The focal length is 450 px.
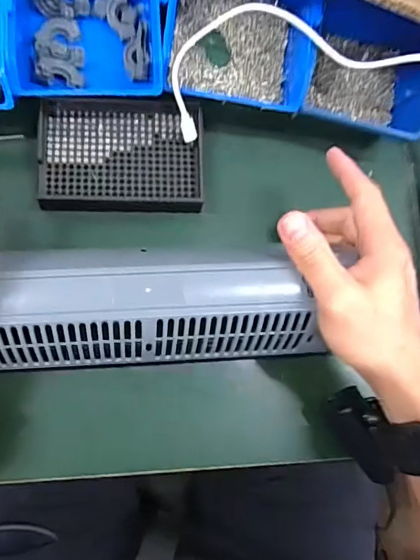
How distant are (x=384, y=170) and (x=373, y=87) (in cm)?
7.7

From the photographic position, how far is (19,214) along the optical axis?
0.369 m

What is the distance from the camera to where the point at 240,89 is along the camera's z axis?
0.398 meters

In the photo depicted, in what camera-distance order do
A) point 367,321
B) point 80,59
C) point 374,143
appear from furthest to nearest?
point 374,143 > point 80,59 > point 367,321

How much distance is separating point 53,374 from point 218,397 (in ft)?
0.467

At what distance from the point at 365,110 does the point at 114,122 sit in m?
0.225

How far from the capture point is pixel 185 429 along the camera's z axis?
38.3 cm

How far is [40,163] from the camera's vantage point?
14.11 inches

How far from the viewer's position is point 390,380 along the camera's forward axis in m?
0.288

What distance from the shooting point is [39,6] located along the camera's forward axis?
1.287ft

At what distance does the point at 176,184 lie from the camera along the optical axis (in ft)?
1.241

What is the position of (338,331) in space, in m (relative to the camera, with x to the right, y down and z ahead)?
(0.079, 0.033, 0.288)

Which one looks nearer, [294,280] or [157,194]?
[294,280]

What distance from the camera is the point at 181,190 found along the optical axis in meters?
0.378

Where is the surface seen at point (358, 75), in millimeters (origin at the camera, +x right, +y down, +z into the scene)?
(131, -184, 435)

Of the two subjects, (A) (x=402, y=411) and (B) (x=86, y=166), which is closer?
(A) (x=402, y=411)

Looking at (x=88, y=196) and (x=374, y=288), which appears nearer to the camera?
(x=374, y=288)

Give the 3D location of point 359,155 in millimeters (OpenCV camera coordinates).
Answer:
(133, -112, 433)

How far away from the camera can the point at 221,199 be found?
1.317ft

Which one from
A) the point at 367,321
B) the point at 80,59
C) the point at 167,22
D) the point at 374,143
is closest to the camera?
the point at 367,321

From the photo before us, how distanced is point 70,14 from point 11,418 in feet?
1.141

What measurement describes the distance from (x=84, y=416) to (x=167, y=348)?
0.107m

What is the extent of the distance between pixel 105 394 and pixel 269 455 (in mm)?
148
